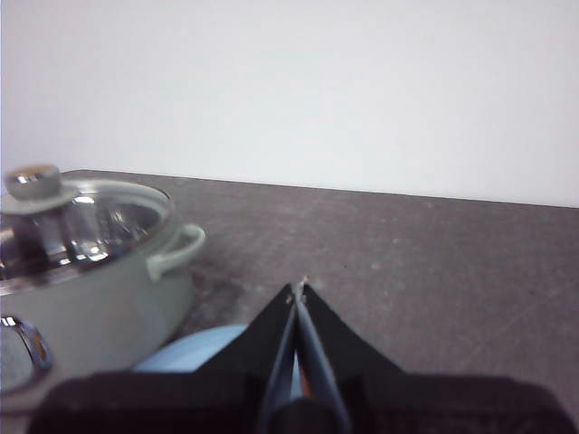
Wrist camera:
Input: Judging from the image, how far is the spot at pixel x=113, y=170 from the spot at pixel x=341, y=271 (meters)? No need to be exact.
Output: 0.72m
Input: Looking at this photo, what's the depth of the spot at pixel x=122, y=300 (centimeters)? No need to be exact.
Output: 35cm
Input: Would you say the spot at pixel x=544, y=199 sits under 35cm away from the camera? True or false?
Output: false
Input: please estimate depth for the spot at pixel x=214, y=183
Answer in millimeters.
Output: 897mm
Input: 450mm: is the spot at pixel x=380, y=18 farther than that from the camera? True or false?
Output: true
